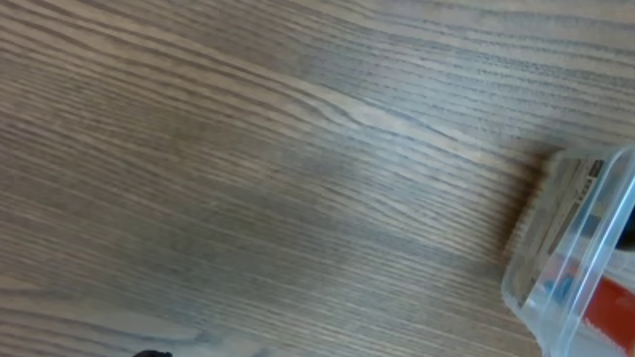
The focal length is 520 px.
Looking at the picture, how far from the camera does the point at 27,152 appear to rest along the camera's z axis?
0.31 meters

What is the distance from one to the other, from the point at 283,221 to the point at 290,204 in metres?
0.01

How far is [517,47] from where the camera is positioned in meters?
0.30

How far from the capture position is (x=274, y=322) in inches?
12.59

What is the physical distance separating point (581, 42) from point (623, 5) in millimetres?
35

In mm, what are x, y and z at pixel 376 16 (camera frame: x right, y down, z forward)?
(35, -93, 302)

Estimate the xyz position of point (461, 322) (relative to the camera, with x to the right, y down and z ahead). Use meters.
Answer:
(0.093, 0.092, 0.322)

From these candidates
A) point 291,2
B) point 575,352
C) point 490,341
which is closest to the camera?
point 575,352

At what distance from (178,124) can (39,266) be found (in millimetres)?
115

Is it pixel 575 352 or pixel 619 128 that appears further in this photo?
pixel 619 128

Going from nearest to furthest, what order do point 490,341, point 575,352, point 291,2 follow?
1. point 575,352
2. point 291,2
3. point 490,341

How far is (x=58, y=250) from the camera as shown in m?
0.31

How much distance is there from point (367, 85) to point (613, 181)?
14.4 centimetres

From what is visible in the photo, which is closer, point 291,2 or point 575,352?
point 575,352

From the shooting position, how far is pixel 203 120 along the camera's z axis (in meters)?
0.31

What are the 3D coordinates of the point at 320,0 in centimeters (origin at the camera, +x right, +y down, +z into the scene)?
(0.3, -10.1, 30.1)

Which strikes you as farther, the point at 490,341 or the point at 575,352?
the point at 490,341

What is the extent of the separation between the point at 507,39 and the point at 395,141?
9.1 centimetres

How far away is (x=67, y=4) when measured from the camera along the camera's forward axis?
0.30 meters

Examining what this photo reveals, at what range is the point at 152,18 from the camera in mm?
301

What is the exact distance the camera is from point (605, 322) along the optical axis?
9.21 inches

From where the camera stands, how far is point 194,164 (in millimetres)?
309

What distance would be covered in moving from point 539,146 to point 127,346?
0.914 feet
